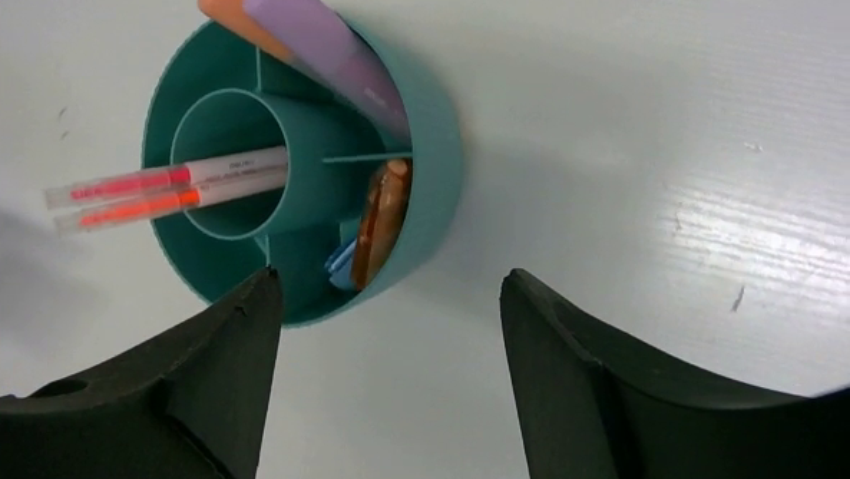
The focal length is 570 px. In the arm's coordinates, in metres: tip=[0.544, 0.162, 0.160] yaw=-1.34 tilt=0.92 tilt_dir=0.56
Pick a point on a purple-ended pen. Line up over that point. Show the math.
Purple-ended pen: pixel (278, 0)
Spot straight below the gripper: (517, 236)
Offset right in the picture ≈ -0.061 m
Offset up in the picture ≈ 0.094 m
Picture right, in the arm's axes = (cos(yaw), sin(yaw)) = (cos(-1.34), sin(-1.34)) = (0.229, -0.973)
Picture up, in the arm's axes = (-sin(yaw), cos(yaw)) = (0.973, 0.229)
Move = offset right × picture right + offset up × picture up = -0.061 × (0.229, -0.973) + 0.094 × (0.973, 0.229) = (0.077, 0.081) m
Target = tip + move = (0.544, 0.162) + (0.077, 0.081) = (0.621, 0.243) m
Distance to move = √(0.077² + 0.081²) = 0.112 m
Lined up to begin with (within 0.02 m)? 0.112 ≥ 0.02, so no
